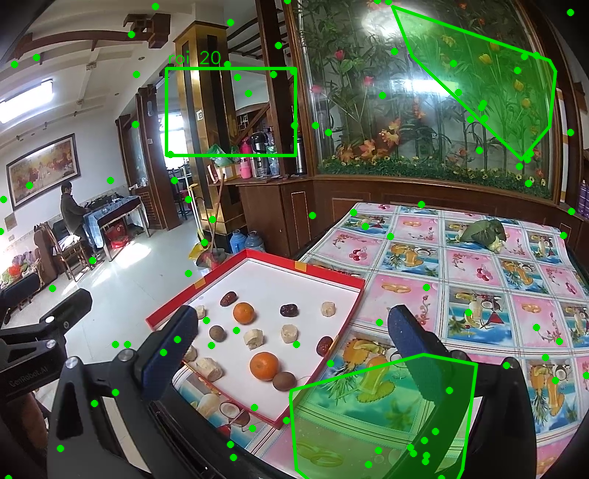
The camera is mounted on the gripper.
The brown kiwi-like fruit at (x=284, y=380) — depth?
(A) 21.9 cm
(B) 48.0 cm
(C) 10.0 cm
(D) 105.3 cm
A
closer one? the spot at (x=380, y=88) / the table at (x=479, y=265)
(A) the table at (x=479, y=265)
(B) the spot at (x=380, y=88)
A
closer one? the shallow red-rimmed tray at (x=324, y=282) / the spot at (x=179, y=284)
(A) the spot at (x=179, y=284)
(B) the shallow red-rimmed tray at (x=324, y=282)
B
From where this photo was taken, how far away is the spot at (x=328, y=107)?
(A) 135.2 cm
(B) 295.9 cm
A
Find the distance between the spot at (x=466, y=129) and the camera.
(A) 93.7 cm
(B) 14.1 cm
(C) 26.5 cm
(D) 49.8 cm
A
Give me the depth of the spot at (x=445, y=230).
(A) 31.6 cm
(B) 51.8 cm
B
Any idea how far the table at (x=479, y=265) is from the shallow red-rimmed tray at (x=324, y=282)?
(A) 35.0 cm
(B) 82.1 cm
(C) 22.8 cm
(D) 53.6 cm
A
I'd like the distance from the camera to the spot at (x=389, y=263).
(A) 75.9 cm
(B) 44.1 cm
B
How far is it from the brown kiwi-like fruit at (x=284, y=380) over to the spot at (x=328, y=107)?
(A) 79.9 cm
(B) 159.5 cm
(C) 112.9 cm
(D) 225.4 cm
B
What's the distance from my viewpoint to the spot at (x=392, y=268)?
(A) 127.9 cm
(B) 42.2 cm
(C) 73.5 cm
B
